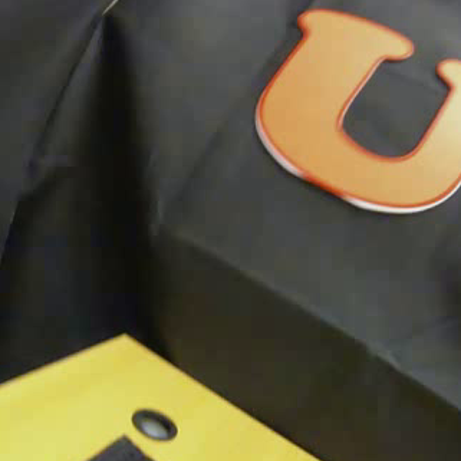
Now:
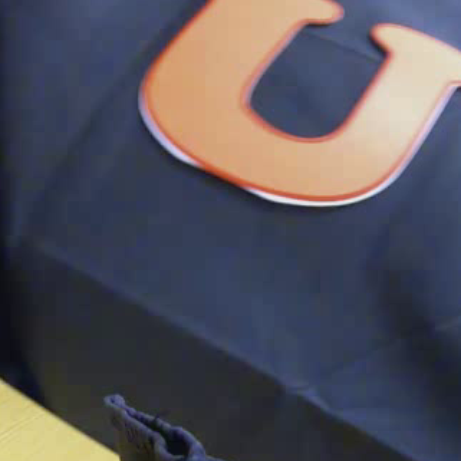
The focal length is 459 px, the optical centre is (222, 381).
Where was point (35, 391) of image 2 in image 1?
[161, 349]
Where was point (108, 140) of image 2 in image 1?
[231, 151]
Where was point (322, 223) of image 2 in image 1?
[399, 224]
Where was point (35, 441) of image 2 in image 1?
[167, 386]
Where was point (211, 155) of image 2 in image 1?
[314, 169]
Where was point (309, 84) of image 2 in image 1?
[388, 111]
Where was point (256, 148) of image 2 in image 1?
[348, 165]
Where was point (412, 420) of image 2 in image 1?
out of view
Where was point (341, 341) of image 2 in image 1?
[412, 316]
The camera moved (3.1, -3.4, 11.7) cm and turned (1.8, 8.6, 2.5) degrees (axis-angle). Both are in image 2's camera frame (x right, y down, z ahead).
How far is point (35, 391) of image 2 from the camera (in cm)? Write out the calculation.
Same point in image 1: (161, 349)
Lens distortion: too large to triangulate
Estimated depth ≈ 46.8 cm
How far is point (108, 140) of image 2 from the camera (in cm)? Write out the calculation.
Same point in image 1: (231, 151)
Lens distortion: too large to triangulate
Estimated depth ≈ 35.7 cm
